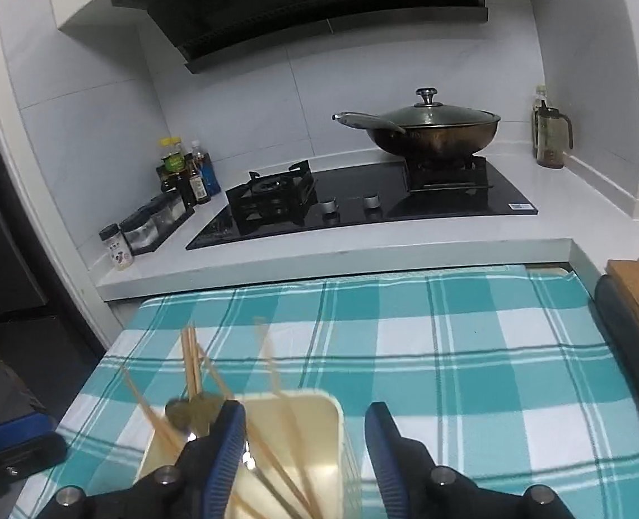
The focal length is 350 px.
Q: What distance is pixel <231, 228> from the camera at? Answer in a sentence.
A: Measured from the camera, pixel <231, 228> is 789 mm away.
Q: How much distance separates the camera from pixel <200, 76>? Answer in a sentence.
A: Pixel <200, 76> appears at a camera distance of 1002 mm.
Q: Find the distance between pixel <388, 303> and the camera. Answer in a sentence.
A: In camera coordinates, pixel <388, 303> has a depth of 523 mm.
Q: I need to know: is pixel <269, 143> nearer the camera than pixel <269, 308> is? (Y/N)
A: N
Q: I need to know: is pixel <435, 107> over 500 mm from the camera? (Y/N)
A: Y
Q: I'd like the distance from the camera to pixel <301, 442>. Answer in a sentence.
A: The distance between the lens and pixel <301, 442> is 267 mm.
